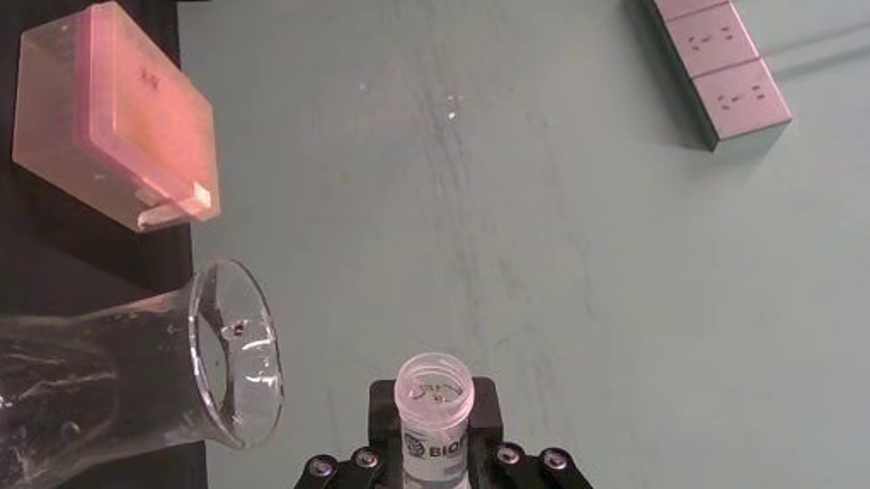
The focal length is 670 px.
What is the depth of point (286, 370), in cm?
78.0
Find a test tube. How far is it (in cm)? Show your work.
Location: (433, 389)
Endpoints: (402, 444), (467, 444)
Size in pixels = 467 - 402 = 65 px
Physical size ~ 1.4 cm
Distance = focal length * physical size / size in pixels = 670 * 1.4 / 65 = 14.4 cm
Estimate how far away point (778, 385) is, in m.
0.671
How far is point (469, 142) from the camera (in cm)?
83.8
